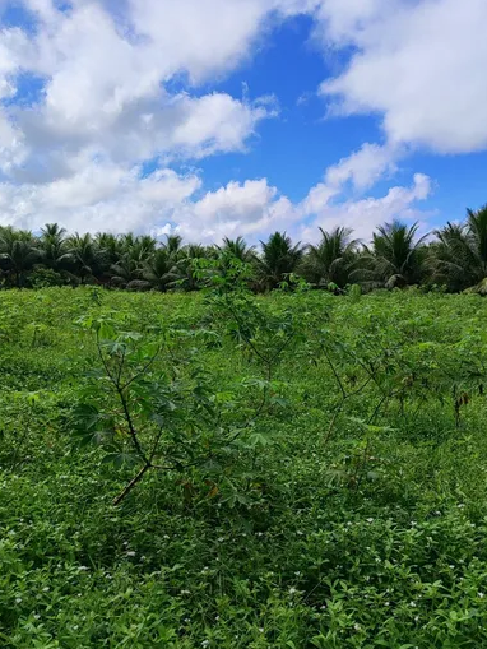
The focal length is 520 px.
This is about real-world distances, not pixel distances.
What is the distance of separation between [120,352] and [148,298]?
1231 centimetres

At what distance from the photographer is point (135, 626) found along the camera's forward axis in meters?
2.07

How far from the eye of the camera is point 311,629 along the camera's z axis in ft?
7.06

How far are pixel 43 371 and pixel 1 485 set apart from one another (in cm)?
326

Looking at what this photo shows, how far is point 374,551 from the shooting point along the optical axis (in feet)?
8.66

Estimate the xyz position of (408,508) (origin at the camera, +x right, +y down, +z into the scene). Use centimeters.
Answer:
(105, 117, 329)

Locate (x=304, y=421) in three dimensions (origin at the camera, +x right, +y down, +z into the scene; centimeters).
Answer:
(57, 92, 492)

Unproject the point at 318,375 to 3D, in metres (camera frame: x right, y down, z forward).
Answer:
(0.97, 0.66, 6.76)

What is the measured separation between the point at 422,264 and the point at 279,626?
2119 cm

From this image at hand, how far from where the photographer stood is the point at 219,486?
9.79 feet

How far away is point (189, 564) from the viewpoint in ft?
8.57

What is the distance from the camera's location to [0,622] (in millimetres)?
2180

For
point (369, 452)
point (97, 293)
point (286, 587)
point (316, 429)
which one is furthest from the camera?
point (97, 293)

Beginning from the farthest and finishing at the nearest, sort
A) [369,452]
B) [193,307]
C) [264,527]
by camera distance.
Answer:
[193,307], [369,452], [264,527]

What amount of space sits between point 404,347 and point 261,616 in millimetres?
3413

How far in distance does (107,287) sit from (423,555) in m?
27.7

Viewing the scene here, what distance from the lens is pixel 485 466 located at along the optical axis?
151 inches

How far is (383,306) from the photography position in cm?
1041

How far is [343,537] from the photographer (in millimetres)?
2769

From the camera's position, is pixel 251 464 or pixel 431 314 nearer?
pixel 251 464

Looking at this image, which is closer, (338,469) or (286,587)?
(286,587)

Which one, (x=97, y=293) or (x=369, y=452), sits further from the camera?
(x=97, y=293)

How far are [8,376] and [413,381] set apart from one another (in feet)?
14.6
